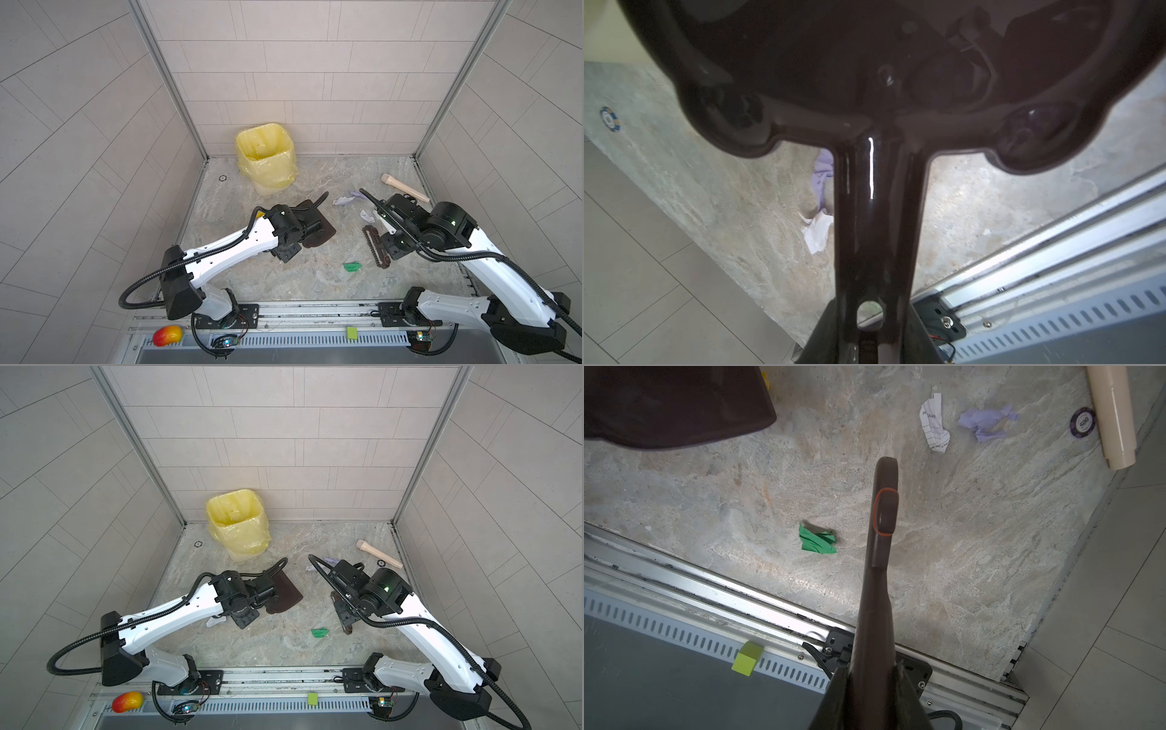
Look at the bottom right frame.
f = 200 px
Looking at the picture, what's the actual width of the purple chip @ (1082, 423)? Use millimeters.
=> It's about 40 mm across.
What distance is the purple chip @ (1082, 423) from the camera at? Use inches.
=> 12.5 in, roughly.
